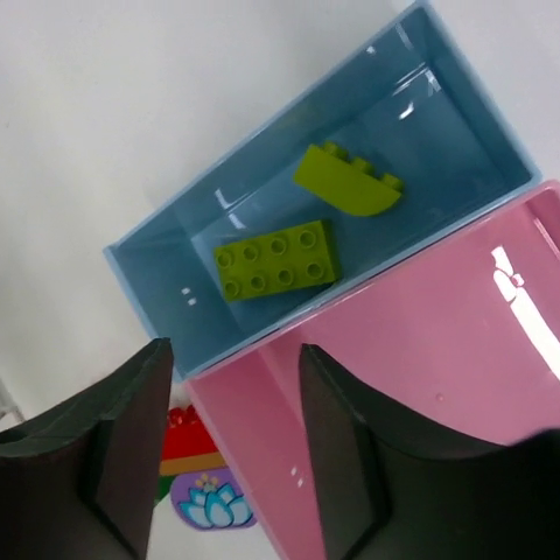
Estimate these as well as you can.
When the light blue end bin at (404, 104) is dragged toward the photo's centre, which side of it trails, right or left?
right
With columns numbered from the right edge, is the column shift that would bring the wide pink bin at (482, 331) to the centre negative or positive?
positive
